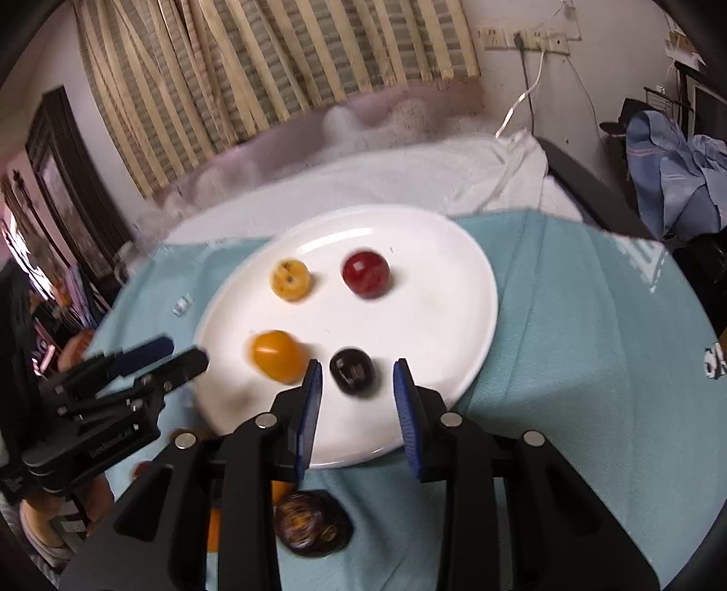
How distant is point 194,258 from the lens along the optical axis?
17.00 inches

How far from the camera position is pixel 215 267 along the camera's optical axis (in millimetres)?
373

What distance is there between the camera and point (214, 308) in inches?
10.13

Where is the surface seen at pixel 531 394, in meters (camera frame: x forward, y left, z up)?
(0.130, -0.098, -0.056)

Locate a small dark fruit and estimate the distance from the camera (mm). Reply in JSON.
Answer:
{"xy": [352, 371], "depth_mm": 167}

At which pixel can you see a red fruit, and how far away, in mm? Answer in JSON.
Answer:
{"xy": [366, 274], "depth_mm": 217}

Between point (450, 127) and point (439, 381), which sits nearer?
point (439, 381)

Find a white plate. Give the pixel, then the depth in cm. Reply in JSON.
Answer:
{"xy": [455, 291], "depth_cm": 20.3}

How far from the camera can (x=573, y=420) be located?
0.353 ft

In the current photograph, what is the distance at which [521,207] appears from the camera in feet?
0.748

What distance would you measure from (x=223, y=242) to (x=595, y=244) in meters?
0.513

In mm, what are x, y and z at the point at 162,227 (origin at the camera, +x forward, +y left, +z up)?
(963, 853, 303)

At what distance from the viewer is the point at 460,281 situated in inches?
7.99

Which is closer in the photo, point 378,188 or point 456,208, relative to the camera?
point 456,208

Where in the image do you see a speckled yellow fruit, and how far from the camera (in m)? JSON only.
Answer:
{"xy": [290, 278], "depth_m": 0.249}

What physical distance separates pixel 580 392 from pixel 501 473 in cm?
9.9

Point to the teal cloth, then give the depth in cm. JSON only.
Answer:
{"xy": [568, 364], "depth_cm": 12.9}

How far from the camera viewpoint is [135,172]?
2.896 ft

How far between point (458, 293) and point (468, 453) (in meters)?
0.152

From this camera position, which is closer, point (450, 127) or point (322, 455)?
point (322, 455)

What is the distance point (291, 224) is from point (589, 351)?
396mm

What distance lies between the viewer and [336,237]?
11.75 inches

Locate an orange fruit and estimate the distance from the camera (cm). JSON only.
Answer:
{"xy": [277, 356], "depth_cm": 17.8}
